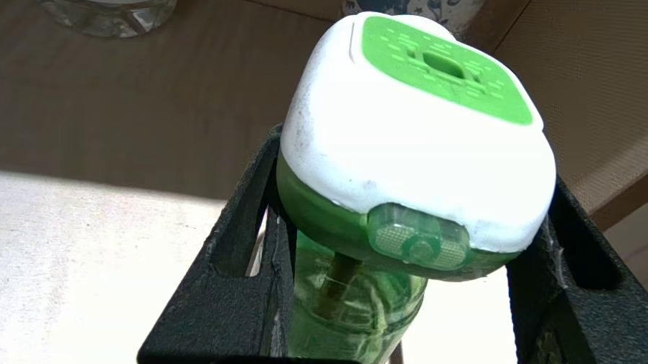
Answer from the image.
Seen from the camera, pixel (57,343) lies at a depth of 154 millimeters.
Seen from the camera, pixel (316,147) lies at a depth of 83 millimeters.
Seen from the camera, pixel (512,238) lies at a depth of 85 millimeters.
Seen from the camera, pixel (588,83) lies at a depth of 195 millimeters.
Seen from the camera, pixel (83,256) lies at a depth of 172 millimeters.
